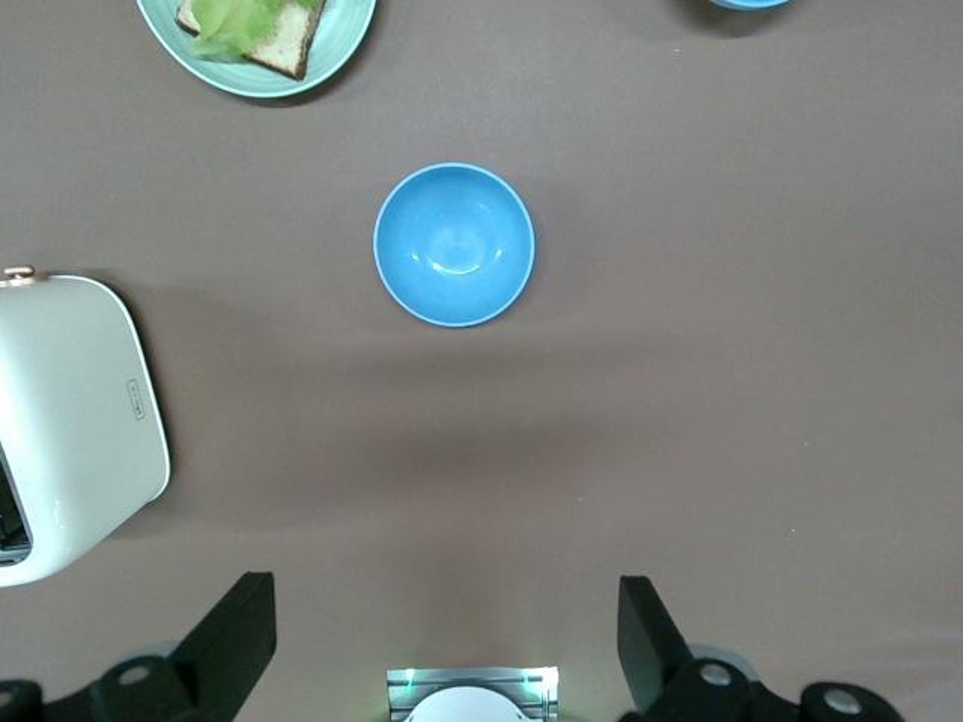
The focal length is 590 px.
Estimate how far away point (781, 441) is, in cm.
59.1
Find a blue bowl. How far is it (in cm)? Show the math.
Pixel: (453, 229)
Edges: (453, 163), (453, 325)
Size in pixels = 325 - 163 = 162 px
True size ≈ 13.7 cm
Depth = focal length · true size / size in pixels = 590 · 13.7 / 162 = 49.9 cm
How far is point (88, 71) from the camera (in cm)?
50.0
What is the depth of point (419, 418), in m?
0.585
